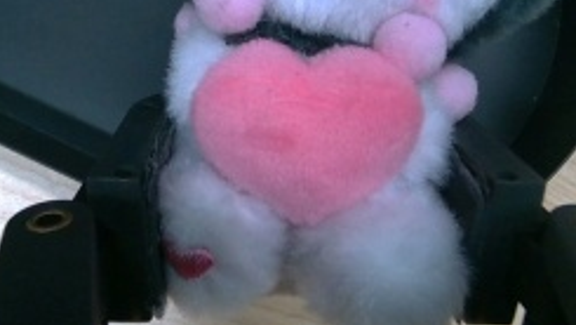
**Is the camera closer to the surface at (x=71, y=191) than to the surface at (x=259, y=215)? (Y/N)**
N

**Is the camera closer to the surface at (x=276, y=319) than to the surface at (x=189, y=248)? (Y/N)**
N

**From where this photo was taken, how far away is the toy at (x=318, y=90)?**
around 0.066 meters

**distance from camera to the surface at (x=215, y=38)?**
around 0.073 meters

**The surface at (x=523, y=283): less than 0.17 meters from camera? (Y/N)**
Y

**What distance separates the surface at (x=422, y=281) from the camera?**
around 0.070 meters

